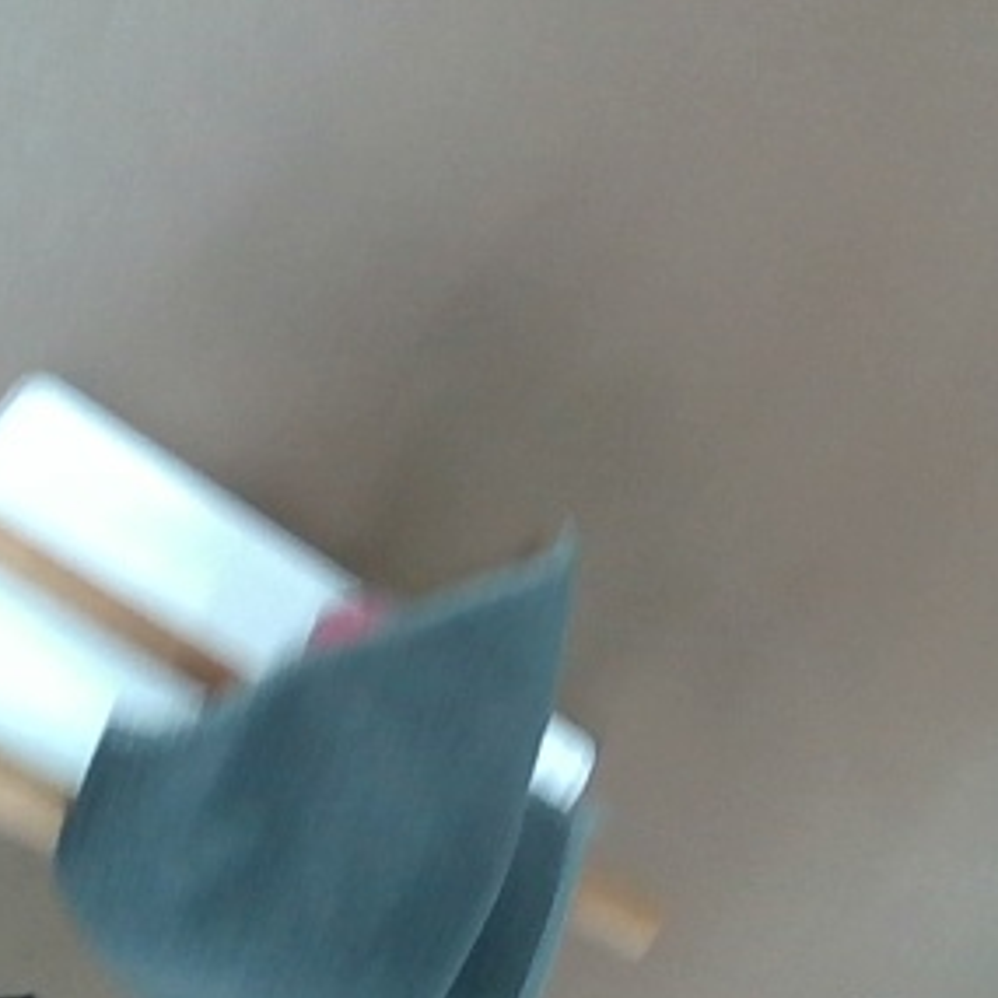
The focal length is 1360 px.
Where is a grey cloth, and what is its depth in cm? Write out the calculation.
Location: (372, 929)
Edge pixels: (69, 817), (531, 800)
Apparent span = √((531 - 69)² + (817 - 800)²) = 462 px
Real span ≈ 10.8 cm
Depth = focal length · real span / apparent span = 1360 · 10.8 / 462 = 31.8 cm
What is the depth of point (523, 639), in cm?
31.3
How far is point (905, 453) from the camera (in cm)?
51.9
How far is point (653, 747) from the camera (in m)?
0.513
